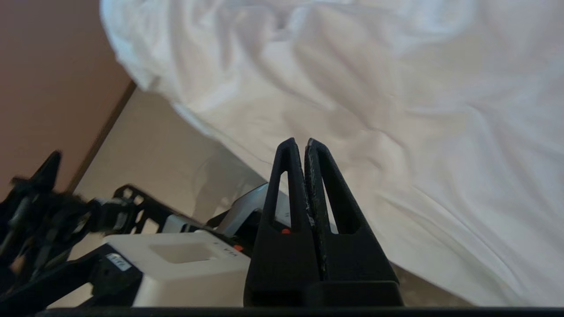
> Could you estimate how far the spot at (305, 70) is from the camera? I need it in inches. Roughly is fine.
18 inches
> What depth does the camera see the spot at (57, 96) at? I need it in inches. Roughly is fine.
57 inches
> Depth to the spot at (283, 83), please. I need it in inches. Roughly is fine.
19 inches
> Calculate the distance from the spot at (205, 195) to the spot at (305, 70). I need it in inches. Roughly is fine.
39 inches
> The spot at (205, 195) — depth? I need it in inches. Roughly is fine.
52 inches
